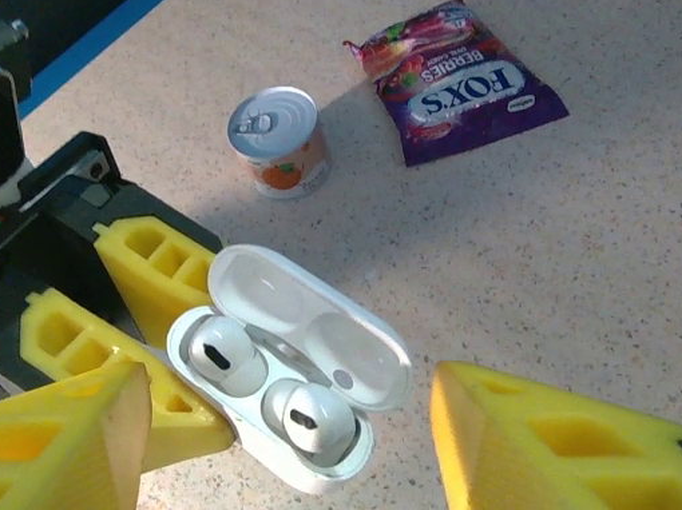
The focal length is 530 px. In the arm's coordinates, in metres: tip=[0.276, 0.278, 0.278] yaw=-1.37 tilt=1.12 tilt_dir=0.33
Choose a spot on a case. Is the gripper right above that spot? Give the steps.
Case: at (373, 370)
Going straight down, the gripper lands at: (327, 433)
Error right in the image ~ 0.012 m
Error up in the image ~ 0.015 m
Image right, in the arm's axes = (cos(yaw), sin(yaw)) = (cos(-1.37), sin(-1.37)) = (0.199, -0.980)
Image up, in the arm's axes = (-sin(yaw), cos(yaw)) = (0.980, 0.199)
Move = error right * image right + error up * image up = 0.012 * (0.199, -0.980) + 0.015 * (0.980, 0.199) = (0.017, -0.009) m
New position = tip + move = (0.276, 0.278) + (0.017, -0.009) = (0.293, 0.269) m
Distance to move = sqrt(0.017**2 + (-0.009)**2) = 0.019 m
Lined up (within 0.02 m)? 0.019 < 0.02, so yes
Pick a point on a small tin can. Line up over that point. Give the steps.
Small tin can: at (280, 143)
Going straight down, the gripper lands at: (327, 433)
Error right in the image ~ -0.056 m
Error up in the image ~ 0.247 m
Image right, in the arm's axes = (cos(yaw), sin(yaw)) = (cos(-1.37), sin(-1.37)) = (0.199, -0.980)
Image up, in the arm's axes = (-sin(yaw), cos(yaw)) = (0.980, 0.199)
Move = error right * image right + error up * image up = -0.056 * (0.199, -0.980) + 0.247 * (0.980, 0.199) = (0.231, 0.104) m
New position = tip + move = (0.276, 0.278) + (0.231, 0.104) = (0.507, 0.382) m
Distance to move = sqrt(0.231**2 + 0.104**2) = 0.253 m
Lined up already (within 0.02 m)? 0.253 >= 0.02, so no
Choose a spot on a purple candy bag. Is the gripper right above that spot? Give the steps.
Purple candy bag: at (460, 83)
Going straight down, the gripper lands at: (327, 433)
Error right in the image ~ 0.091 m
Error up in the image ~ 0.300 m
Image right, in the arm's axes = (cos(yaw), sin(yaw)) = (cos(-1.37), sin(-1.37)) = (0.199, -0.980)
Image up, in the arm's axes = (-sin(yaw), cos(yaw)) = (0.980, 0.199)
Move = error right * image right + error up * image up = 0.091 * (0.199, -0.980) + 0.300 * (0.980, 0.199) = (0.312, -0.029) m
New position = tip + move = (0.276, 0.278) + (0.312, -0.029) = (0.588, 0.249) m
Distance to move = sqrt(0.312**2 + (-0.029)**2) = 0.313 m
Lined up (within 0.02 m)? 0.313 >= 0.02, so no
